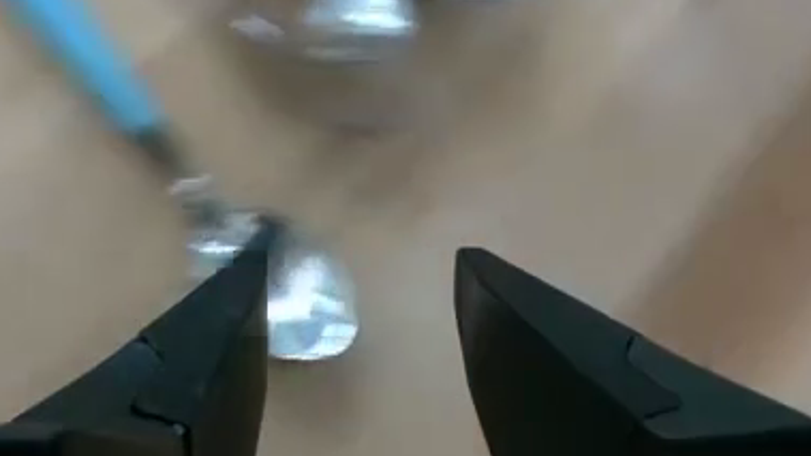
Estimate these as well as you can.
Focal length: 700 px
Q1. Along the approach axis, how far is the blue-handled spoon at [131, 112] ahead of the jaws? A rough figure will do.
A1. 7 cm

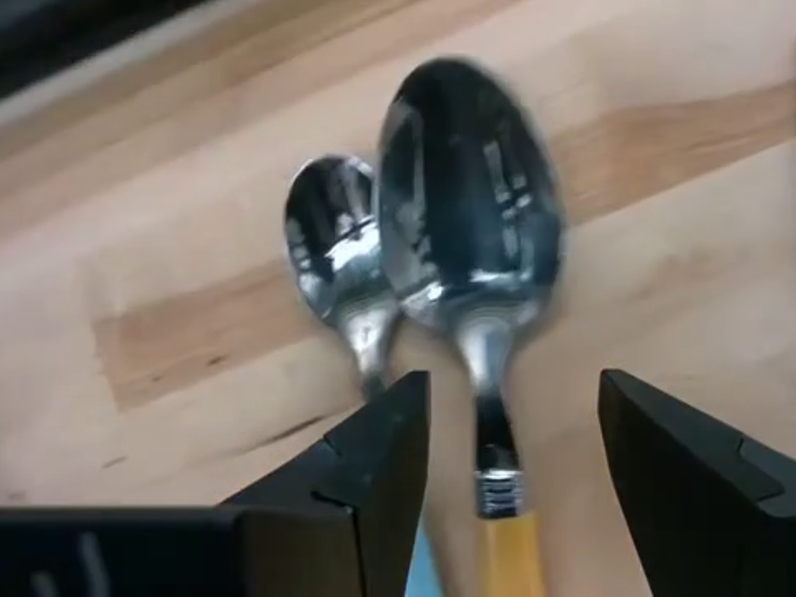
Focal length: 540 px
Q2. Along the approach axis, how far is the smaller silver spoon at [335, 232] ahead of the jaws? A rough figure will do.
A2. 2 cm

